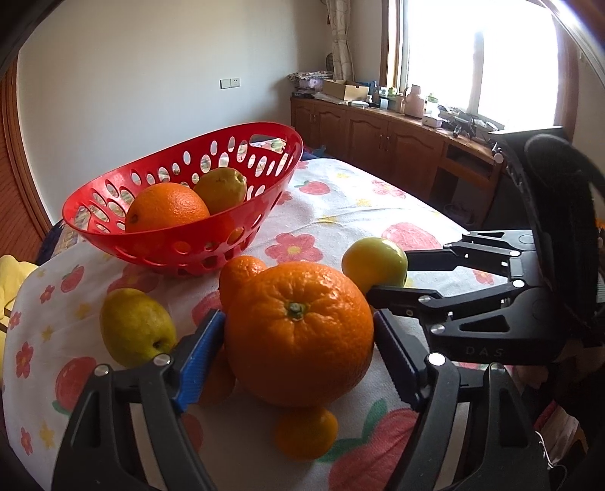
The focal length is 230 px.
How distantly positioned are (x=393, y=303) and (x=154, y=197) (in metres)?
0.193

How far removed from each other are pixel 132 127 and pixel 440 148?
215.3 centimetres

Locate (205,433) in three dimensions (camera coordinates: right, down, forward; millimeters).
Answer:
(-60, 116, 104)

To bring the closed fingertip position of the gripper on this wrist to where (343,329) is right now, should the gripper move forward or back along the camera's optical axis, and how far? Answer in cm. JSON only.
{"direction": "back", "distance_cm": 4.7}

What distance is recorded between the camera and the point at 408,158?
1199mm

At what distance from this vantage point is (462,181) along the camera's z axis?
1.244 meters

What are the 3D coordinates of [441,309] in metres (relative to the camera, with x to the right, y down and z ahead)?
(0.078, 0.033, 0.109)

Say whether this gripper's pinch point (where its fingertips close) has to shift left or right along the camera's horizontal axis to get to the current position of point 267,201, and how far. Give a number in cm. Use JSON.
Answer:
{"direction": "left", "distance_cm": 2.3}

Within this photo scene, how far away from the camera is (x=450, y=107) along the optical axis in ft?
3.763

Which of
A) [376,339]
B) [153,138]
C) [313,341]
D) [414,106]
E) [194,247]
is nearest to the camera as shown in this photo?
[313,341]

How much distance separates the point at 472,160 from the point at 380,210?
1.132 metres

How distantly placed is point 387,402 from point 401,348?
7.7 centimetres

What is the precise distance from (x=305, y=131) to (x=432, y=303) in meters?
2.140

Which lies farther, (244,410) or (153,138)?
(153,138)

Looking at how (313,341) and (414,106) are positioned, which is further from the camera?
(414,106)

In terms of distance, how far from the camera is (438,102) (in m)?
1.121

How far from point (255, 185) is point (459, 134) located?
4.570 feet

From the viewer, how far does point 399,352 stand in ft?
0.259

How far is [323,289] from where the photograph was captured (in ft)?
0.300

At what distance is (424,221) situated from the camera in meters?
0.281

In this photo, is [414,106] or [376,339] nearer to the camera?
[376,339]

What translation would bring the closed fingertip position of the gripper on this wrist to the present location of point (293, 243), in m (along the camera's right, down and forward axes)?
(-0.007, -0.043, 0.114)

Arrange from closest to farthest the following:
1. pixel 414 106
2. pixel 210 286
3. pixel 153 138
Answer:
pixel 210 286
pixel 414 106
pixel 153 138

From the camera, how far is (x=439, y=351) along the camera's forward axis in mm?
93

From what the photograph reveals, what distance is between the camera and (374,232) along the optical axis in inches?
10.24

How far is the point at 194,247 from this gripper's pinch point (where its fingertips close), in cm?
8.0

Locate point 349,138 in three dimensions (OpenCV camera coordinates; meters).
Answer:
(0.358, -0.828, 1.539)
